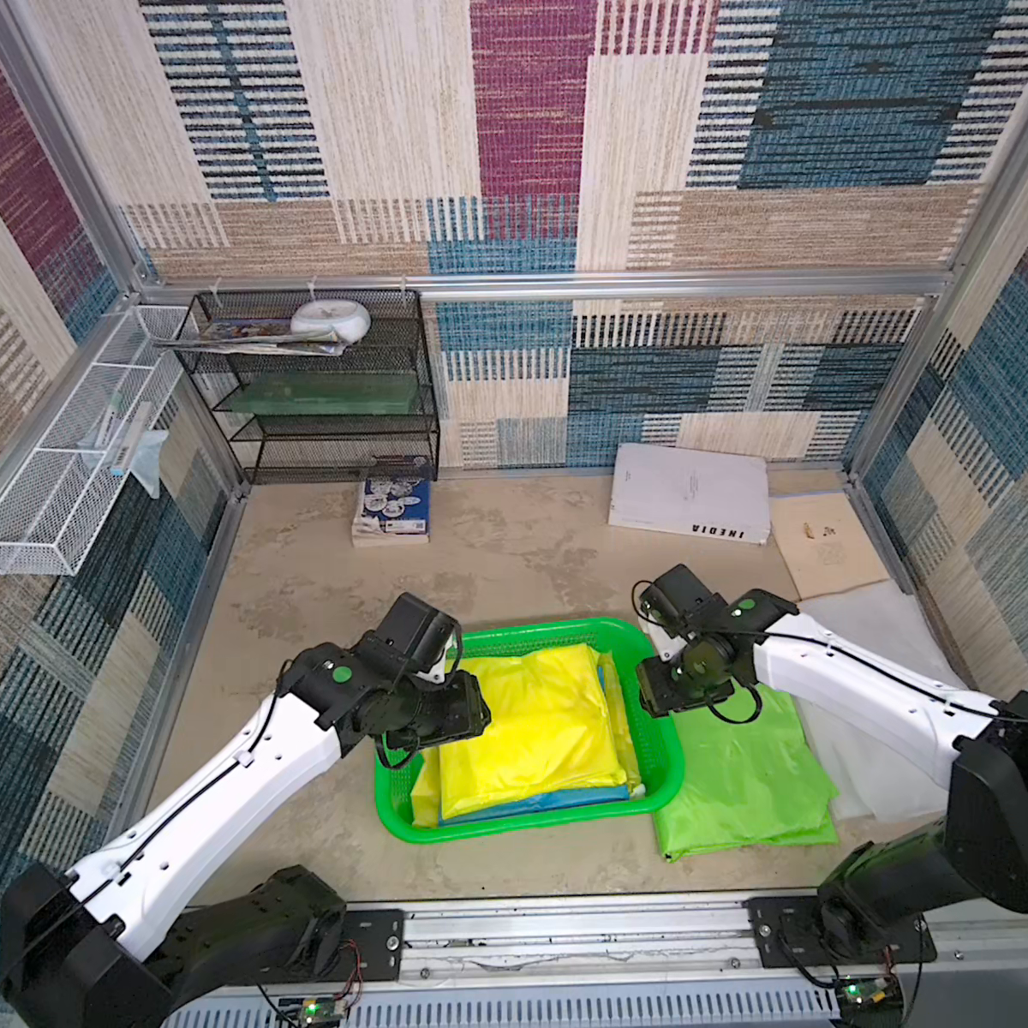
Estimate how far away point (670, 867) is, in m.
0.797
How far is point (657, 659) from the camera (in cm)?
77.6
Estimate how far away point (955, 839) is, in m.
0.463
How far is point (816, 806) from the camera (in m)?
0.821
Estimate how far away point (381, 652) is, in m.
0.587
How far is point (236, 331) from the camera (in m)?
0.943
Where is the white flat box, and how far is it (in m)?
(728, 497), 1.134 m
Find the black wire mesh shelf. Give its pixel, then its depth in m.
(331, 380), 1.085 m
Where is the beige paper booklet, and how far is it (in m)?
(826, 546), 1.112 m
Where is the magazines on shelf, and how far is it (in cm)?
(266, 335), 94.7 cm
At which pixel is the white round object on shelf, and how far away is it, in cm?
(350, 320), 90.2 cm
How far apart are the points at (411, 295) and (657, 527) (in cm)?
55.1
